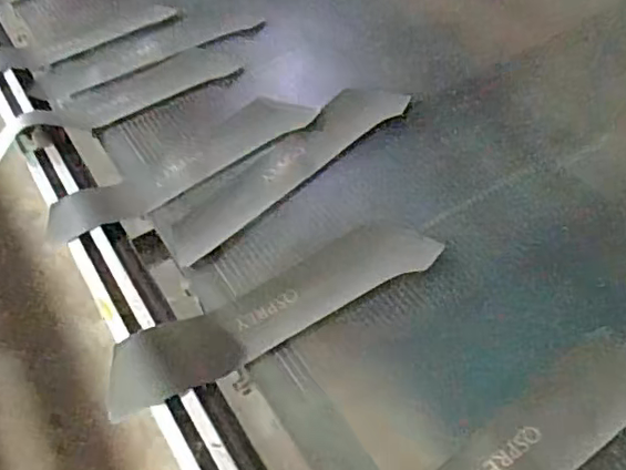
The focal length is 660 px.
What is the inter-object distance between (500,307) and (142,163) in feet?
2.01

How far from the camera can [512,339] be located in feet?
2.52

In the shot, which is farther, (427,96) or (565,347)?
(427,96)

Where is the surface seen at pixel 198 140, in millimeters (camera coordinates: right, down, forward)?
(-194, -161, 1113)

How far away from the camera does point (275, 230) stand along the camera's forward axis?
95.1 cm

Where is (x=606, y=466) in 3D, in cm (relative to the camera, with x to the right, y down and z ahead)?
(30.3, 23.8, 67.6)

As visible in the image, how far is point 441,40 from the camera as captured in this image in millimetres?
1220

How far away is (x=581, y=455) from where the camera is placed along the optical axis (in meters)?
0.68

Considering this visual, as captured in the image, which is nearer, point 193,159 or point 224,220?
point 224,220

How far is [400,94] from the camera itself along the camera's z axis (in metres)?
1.11

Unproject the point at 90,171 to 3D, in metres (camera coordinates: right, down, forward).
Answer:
(-0.358, -0.103, 1.056)

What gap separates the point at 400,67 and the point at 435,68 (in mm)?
63

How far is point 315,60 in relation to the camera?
122.6 centimetres

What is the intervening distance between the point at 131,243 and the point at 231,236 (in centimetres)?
14.2

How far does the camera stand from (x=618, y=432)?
69.2 cm

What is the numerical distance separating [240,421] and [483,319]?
0.31 m

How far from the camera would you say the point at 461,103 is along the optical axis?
3.465ft

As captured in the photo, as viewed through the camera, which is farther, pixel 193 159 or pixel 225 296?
pixel 193 159

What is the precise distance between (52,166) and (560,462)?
2.741ft

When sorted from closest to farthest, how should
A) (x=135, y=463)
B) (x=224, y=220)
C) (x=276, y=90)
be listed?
1. (x=224, y=220)
2. (x=276, y=90)
3. (x=135, y=463)

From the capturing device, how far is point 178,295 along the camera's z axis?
873mm

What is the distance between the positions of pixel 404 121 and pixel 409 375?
1.497 ft

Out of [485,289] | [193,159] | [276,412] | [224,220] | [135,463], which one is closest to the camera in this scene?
[276,412]
